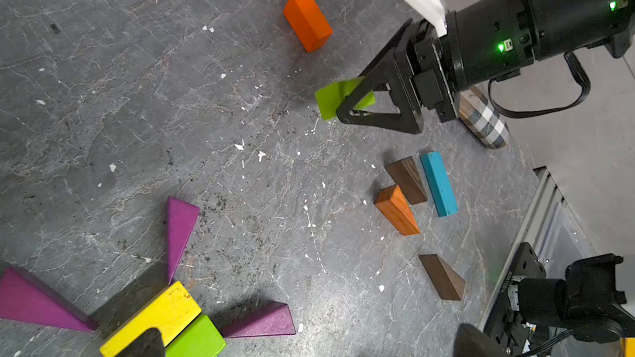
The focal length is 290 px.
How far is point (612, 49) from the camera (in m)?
0.20
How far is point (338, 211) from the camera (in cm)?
34.0
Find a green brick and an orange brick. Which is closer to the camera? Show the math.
Green brick: pixel (194, 348), depth ~ 21.4 cm
Orange brick: pixel (302, 13), depth ~ 35.1 cm
Depths: 21.4 < 35.1
Closer: green brick
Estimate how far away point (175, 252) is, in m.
0.22
